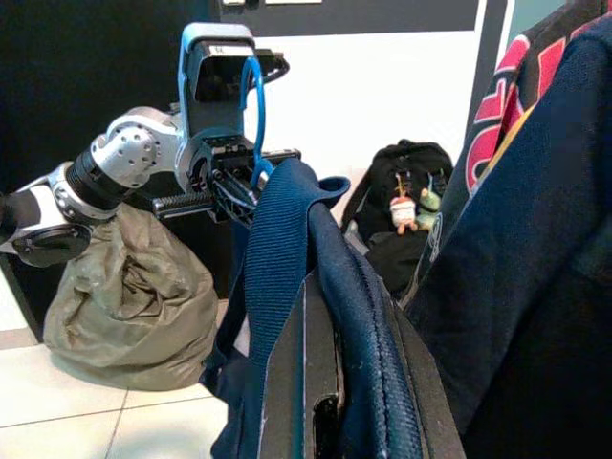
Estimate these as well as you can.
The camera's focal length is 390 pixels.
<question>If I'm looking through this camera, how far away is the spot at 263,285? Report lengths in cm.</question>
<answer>About 13.3 centimeters</answer>
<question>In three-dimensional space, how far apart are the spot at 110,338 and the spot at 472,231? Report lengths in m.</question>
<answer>About 1.057 meters</answer>
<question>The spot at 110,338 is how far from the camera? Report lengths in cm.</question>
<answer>About 102.2 centimeters</answer>
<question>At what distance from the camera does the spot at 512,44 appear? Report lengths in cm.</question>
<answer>About 25.7 centimeters</answer>
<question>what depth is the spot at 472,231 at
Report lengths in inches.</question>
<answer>About 8.3 inches</answer>
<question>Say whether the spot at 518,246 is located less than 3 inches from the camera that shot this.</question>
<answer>Nope</answer>
